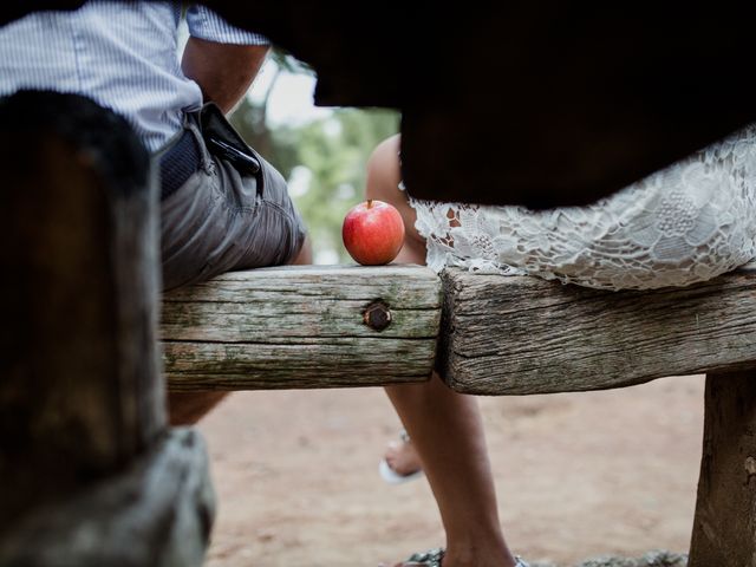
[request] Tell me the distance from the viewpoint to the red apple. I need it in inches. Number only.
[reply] 58.7
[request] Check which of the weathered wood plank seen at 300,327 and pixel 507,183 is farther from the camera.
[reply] weathered wood plank seen at 300,327
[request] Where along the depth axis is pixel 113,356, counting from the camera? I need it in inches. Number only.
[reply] 34.2
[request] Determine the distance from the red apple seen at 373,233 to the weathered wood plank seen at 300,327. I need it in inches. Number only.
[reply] 6.7
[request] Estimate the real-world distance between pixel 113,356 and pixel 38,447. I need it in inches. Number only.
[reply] 3.5
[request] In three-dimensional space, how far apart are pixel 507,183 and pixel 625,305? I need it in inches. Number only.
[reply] 21.0
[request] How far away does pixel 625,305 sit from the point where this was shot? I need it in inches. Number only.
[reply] 56.7
